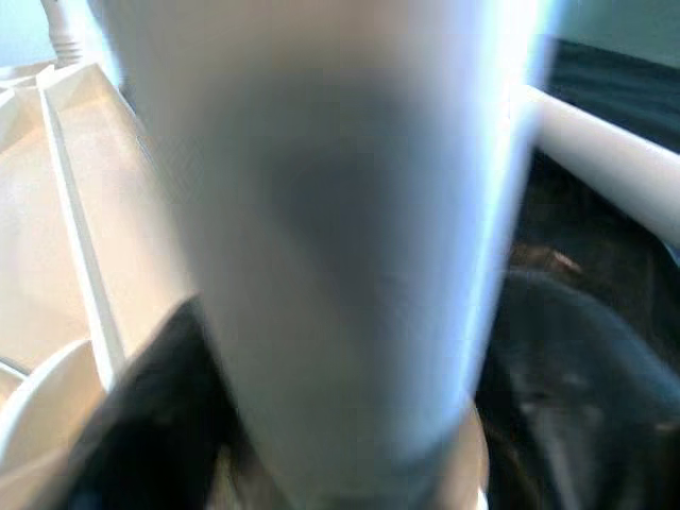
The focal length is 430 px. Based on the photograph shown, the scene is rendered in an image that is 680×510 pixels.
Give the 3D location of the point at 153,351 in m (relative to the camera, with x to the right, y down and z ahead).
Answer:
(-0.028, 0.016, 0.063)

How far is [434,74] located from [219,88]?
0.028 meters

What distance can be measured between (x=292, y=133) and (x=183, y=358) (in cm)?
3.6

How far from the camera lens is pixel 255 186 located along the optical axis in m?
0.056

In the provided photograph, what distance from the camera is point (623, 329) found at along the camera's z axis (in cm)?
6.0

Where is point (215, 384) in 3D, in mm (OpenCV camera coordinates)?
(-18, 20, 62)

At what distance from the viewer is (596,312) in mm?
61

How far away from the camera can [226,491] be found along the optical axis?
0.067m

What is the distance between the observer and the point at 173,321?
68mm

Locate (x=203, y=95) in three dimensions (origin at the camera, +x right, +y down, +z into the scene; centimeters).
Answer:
(-1.6, -1.7, 4.9)

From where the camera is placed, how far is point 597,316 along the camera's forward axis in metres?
0.060

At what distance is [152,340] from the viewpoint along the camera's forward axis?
0.218 ft

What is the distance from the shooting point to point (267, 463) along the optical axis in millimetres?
64

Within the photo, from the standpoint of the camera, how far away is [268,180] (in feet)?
0.182

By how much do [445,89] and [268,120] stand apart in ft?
0.081
